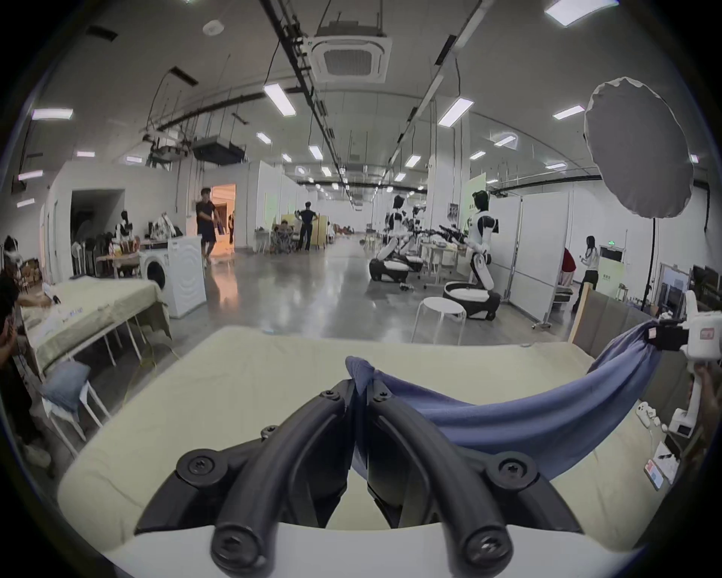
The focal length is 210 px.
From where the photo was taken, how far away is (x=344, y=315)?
237.0 centimetres

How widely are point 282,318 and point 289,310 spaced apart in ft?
0.74

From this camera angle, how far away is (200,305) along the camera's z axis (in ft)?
6.98

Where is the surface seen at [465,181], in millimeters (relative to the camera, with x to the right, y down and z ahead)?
(2958, -3090, 5119)

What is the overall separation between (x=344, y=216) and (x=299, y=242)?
1.90 metres

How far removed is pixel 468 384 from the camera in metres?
0.63

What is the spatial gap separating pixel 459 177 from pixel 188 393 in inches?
263.66

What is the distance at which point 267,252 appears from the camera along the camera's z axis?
6.40 meters

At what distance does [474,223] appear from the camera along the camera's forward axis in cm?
222.6

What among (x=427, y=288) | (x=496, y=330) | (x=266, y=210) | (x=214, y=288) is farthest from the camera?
(x=266, y=210)

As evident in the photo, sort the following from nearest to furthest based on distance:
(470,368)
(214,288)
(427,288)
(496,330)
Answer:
(470,368)
(496,330)
(214,288)
(427,288)

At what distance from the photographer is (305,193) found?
727.6 cm

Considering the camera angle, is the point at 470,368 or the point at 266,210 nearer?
the point at 470,368

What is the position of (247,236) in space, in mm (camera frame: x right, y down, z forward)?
(-3748, -1750, 6250)

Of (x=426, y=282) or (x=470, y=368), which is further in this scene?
(x=426, y=282)

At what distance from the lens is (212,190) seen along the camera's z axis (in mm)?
5679

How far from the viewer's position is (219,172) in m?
5.50

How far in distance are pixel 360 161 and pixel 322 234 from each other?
11.162ft

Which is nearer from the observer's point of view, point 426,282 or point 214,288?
point 214,288

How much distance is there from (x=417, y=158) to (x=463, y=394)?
24.307 ft

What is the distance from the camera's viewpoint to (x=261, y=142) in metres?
6.53

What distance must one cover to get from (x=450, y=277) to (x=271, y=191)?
642.3 cm

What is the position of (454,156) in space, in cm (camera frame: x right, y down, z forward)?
(266.3, -381.4, 494.8)
